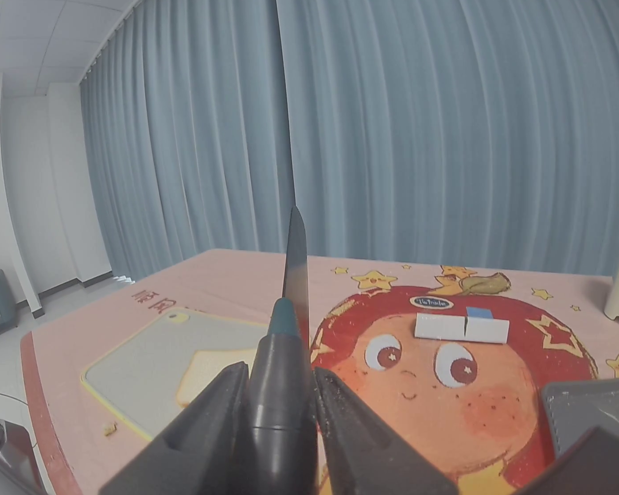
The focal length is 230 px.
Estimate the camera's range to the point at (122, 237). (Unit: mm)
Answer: Looks like 2062 mm.
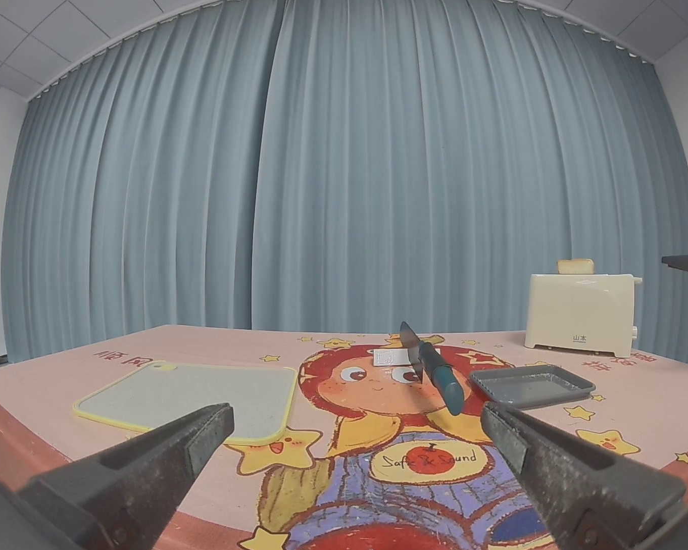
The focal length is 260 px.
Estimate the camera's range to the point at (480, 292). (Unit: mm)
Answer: Looks like 1133 mm.
